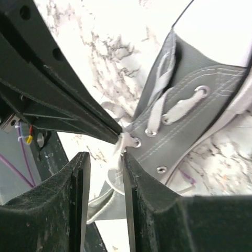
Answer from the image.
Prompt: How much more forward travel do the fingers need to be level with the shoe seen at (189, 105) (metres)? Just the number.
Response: 0.036

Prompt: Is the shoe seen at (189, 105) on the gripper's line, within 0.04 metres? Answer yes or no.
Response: no

